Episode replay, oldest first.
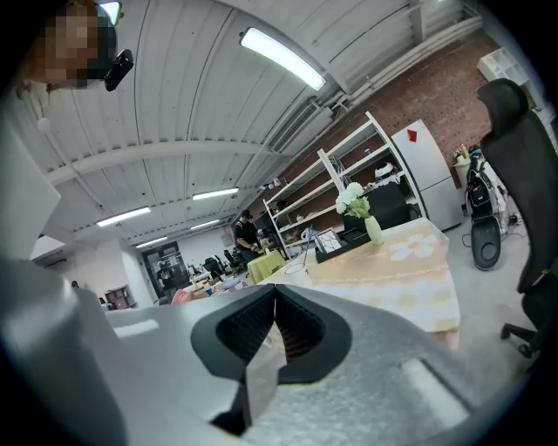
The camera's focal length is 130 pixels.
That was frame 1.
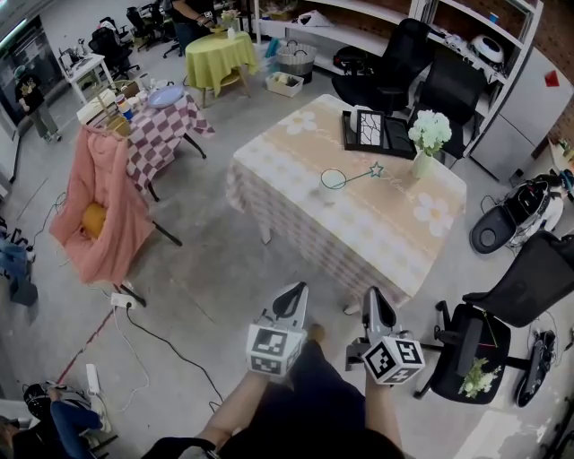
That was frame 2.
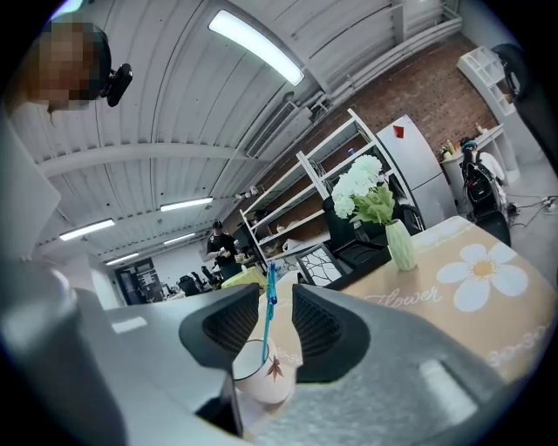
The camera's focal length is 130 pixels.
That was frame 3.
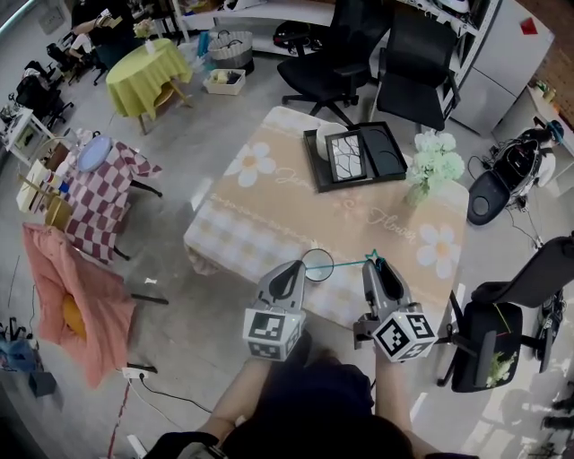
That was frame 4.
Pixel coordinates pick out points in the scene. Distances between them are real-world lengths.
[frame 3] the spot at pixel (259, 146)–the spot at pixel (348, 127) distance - 155 centimetres
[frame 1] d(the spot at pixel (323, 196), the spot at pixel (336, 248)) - 243 centimetres
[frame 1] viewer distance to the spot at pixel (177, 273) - 421 centimetres
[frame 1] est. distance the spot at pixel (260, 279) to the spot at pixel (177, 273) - 440 centimetres
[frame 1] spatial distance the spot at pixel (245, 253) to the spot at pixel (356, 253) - 238 centimetres
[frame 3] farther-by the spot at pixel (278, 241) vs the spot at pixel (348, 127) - 138 centimetres
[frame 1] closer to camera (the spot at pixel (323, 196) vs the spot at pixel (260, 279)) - The spot at pixel (260, 279)
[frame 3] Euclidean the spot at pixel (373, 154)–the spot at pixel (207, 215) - 507 centimetres
